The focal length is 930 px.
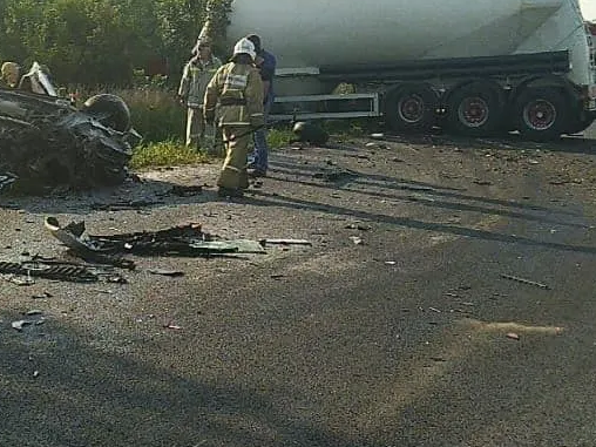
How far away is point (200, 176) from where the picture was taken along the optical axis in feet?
44.8

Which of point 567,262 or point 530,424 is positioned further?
point 567,262

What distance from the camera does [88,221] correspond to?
374 inches

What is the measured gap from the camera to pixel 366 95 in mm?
21470

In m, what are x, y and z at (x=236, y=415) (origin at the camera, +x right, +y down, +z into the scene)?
(-0.30, 0.89, 4.43)

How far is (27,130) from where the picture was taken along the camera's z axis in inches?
430

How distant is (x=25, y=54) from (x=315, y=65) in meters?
7.41

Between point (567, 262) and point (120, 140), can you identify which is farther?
point (120, 140)

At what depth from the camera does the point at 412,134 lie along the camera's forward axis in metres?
21.7

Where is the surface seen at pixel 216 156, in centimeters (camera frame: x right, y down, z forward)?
(-143, -117, 1624)

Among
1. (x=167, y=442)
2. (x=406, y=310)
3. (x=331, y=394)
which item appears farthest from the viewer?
(x=406, y=310)

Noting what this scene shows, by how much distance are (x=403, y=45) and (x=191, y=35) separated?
258 inches

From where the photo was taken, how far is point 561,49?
1981 centimetres

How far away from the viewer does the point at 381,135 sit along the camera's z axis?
21.4 metres

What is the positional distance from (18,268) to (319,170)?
806cm

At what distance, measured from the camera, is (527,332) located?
6248 mm

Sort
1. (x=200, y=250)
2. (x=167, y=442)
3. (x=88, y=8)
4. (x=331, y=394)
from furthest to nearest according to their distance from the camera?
1. (x=88, y=8)
2. (x=200, y=250)
3. (x=331, y=394)
4. (x=167, y=442)

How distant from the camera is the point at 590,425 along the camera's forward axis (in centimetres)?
472

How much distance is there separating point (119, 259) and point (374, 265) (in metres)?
2.12

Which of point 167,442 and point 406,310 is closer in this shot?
point 167,442

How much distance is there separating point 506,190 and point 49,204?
621 centimetres

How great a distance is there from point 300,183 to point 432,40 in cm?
870

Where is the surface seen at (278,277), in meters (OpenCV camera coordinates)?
(-0.16, 0.41, 7.31)
